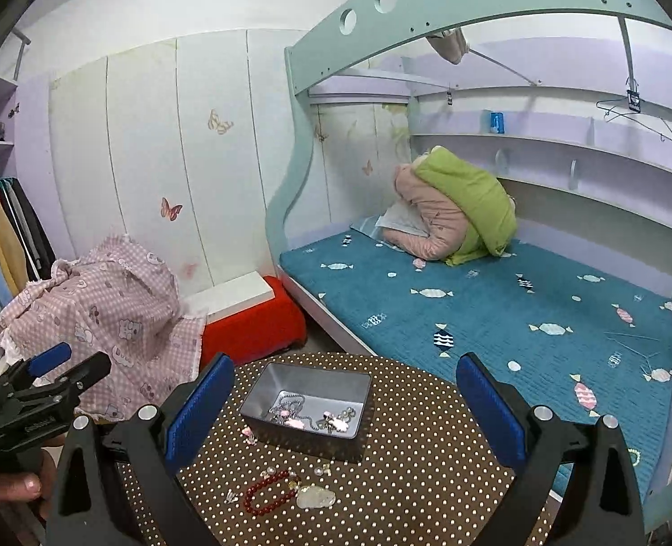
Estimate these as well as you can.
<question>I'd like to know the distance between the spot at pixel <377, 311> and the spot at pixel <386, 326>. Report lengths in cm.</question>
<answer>9.5</answer>
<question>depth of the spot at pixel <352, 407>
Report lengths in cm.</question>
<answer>34.5</answer>
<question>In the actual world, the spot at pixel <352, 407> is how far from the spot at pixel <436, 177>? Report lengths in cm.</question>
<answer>118.9</answer>
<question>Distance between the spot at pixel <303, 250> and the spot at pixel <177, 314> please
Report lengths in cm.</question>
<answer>80.3</answer>
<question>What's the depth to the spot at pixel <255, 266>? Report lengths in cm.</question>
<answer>157.9</answer>
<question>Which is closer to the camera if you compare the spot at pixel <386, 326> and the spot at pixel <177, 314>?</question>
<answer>spot at pixel <386, 326></answer>
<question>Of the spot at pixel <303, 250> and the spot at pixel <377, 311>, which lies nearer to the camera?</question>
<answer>spot at pixel <377, 311></answer>
